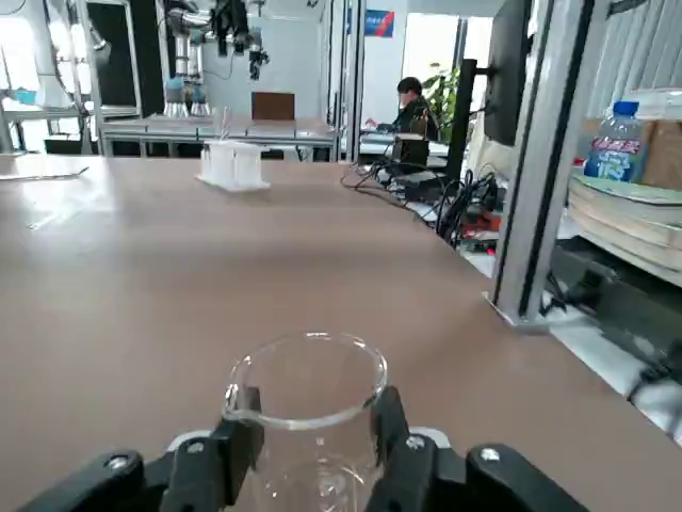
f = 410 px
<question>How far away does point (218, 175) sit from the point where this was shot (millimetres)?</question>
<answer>998 mm</answer>
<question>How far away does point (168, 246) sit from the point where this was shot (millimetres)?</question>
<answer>574 mm</answer>
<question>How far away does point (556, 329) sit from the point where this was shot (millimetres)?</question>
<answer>402 mm</answer>
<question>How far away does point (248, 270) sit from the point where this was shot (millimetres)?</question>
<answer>507 mm</answer>
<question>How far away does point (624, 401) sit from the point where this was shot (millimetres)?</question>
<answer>301 mm</answer>
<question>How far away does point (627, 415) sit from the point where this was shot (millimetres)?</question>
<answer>286 mm</answer>
